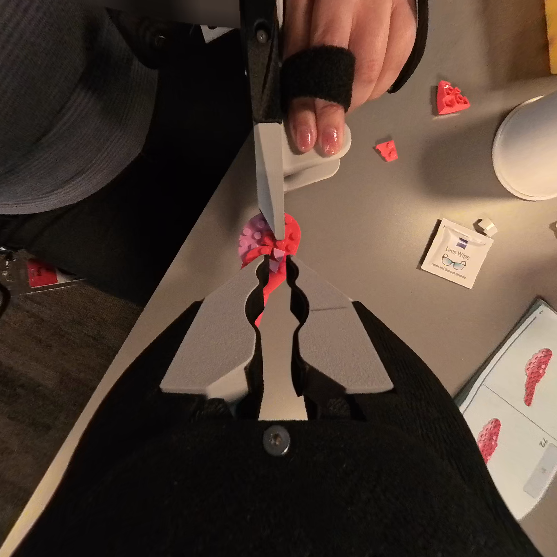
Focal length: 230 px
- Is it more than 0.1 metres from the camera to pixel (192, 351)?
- Nope.
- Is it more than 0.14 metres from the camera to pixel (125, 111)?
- Yep.
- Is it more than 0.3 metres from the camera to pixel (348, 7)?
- Nope.
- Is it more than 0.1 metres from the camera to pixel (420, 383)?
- Nope.
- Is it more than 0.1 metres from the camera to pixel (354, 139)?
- Yep.
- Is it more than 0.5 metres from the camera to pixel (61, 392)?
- Yep.
